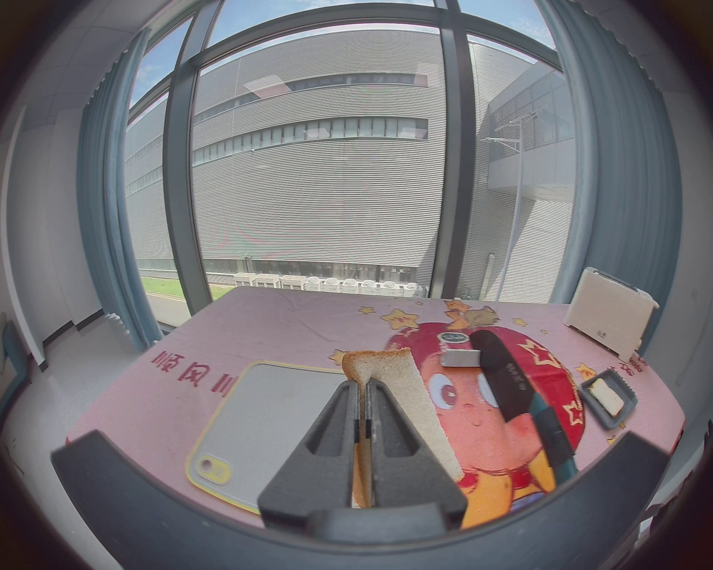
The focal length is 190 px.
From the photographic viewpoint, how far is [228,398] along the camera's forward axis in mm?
215

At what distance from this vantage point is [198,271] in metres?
1.04

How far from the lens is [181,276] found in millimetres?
935

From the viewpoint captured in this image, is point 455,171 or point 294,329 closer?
point 294,329

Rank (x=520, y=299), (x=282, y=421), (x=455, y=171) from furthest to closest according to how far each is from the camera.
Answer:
(x=520, y=299)
(x=455, y=171)
(x=282, y=421)

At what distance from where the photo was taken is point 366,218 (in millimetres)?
817

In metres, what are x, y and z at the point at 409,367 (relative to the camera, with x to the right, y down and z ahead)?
(0.028, 0.044, 0.098)

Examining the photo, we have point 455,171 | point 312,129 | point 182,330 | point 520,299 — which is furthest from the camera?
point 520,299

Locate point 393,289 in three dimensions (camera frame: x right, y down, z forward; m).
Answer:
(0.179, 0.024, 0.931)

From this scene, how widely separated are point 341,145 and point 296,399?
0.88m

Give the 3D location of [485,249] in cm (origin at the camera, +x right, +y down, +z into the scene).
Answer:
(56.6, -15.3, 75.7)

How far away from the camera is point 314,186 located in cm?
79.1

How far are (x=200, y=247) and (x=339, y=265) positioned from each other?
0.92m

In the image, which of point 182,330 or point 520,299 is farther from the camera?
point 520,299

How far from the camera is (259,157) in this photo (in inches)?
30.21

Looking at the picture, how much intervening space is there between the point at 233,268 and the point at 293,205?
54.7 cm

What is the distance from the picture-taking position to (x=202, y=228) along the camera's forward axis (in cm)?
96.3

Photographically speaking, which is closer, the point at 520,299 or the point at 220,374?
the point at 220,374

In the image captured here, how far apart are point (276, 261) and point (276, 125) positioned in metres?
0.66

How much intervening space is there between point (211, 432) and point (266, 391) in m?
0.09

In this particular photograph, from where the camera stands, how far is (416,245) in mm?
829

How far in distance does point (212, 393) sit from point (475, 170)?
3.336 ft

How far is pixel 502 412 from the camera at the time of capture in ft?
0.62
